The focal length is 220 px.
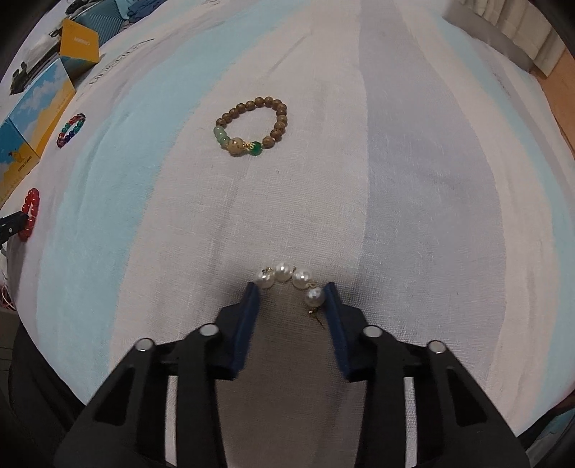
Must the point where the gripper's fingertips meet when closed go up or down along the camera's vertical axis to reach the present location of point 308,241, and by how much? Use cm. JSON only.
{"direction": "up", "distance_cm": 3.2}

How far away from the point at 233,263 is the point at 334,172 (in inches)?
3.49

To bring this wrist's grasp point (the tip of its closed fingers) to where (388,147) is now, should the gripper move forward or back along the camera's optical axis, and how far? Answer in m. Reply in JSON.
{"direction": "forward", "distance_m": 0.026}

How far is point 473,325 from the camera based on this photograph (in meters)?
0.113

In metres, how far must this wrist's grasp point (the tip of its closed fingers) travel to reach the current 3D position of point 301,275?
0.016

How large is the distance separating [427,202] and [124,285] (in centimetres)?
22.4

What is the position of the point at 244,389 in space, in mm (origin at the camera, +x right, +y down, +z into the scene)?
(-28, 88, 101)

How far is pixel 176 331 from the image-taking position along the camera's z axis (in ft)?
0.361

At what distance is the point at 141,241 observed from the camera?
0.126 metres

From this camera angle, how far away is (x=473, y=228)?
0.137 metres

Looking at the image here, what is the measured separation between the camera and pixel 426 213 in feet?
0.456

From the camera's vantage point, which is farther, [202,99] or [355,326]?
[202,99]

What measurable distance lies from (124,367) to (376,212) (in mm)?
156

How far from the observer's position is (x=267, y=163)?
14.5 centimetres

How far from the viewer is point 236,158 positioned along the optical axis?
0.146 metres

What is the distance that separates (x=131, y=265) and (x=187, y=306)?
52 mm

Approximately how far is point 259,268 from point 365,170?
0.323 feet

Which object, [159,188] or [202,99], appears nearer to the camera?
[159,188]

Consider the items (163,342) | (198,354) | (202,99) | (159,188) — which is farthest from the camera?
(202,99)

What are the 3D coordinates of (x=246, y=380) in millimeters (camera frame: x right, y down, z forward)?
(-26, 82, 103)

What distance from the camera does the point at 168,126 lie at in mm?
158

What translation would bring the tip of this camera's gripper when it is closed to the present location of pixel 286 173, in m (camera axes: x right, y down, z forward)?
(-0.006, -0.077, 0.014)

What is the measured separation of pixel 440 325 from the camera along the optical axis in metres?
0.114

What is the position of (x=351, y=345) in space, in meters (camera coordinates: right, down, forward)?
(0.021, 0.041, 0.073)

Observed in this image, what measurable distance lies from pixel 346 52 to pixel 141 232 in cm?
33.0

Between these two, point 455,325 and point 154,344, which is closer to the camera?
point 154,344

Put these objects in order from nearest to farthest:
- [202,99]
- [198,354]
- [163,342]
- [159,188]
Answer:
1. [198,354]
2. [163,342]
3. [159,188]
4. [202,99]
